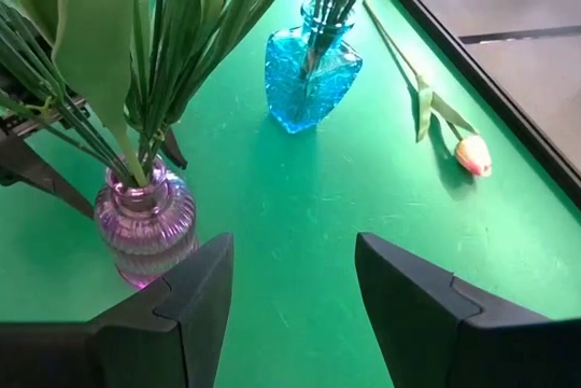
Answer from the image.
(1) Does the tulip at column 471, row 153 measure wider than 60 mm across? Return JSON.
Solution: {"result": false}
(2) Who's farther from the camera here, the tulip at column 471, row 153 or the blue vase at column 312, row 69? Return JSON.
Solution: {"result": "tulip"}
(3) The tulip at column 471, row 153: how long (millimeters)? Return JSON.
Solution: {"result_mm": 45}
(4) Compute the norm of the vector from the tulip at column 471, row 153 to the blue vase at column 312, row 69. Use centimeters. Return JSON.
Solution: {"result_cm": 20.6}
